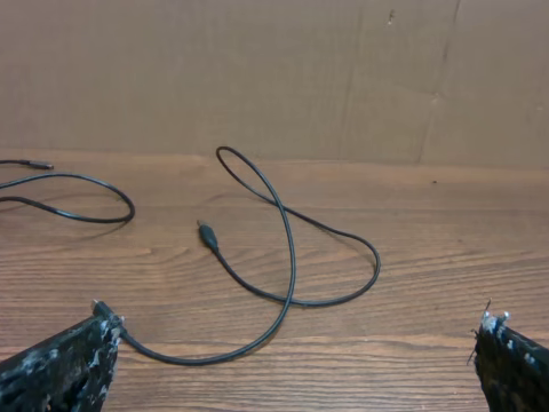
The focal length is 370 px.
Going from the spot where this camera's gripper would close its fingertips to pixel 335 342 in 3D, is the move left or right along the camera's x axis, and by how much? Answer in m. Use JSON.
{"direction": "right", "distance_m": 0.044}

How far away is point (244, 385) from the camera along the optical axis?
0.266m

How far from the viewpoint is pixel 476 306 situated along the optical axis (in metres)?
0.341

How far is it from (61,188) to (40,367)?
491mm

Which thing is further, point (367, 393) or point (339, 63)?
point (339, 63)

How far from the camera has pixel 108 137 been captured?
1.963 feet

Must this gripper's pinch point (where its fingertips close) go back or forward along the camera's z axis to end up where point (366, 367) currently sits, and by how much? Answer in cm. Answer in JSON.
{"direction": "forward", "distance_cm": 18.6}

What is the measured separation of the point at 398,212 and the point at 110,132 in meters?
0.450

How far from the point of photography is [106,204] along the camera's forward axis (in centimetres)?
46.9

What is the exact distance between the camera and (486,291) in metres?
0.359

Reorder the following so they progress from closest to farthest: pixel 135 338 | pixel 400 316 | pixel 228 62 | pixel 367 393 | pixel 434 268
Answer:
1. pixel 367 393
2. pixel 135 338
3. pixel 400 316
4. pixel 434 268
5. pixel 228 62

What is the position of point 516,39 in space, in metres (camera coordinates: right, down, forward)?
(0.376, -0.259, 0.546)

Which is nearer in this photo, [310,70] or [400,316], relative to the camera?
[400,316]

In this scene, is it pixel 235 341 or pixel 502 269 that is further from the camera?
pixel 502 269

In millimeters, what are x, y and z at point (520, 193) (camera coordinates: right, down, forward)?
(390, -19, 556)

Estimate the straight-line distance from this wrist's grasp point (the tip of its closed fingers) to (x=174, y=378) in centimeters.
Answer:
21.0

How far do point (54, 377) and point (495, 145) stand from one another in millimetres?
719

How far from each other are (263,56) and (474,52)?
32.6 cm

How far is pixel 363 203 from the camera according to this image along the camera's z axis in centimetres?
50.4

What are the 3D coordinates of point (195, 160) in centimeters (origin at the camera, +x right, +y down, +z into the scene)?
(-12.3, -7.1, 59.5)

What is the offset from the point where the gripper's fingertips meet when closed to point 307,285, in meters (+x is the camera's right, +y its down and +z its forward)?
(0.026, 0.043, 0.263)

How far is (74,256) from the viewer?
38.1 cm

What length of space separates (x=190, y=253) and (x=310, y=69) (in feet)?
1.100

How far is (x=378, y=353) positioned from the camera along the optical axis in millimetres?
293

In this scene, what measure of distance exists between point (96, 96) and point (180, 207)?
0.239 metres

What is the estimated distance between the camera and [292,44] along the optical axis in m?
0.540

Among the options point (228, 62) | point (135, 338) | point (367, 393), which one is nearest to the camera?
point (367, 393)
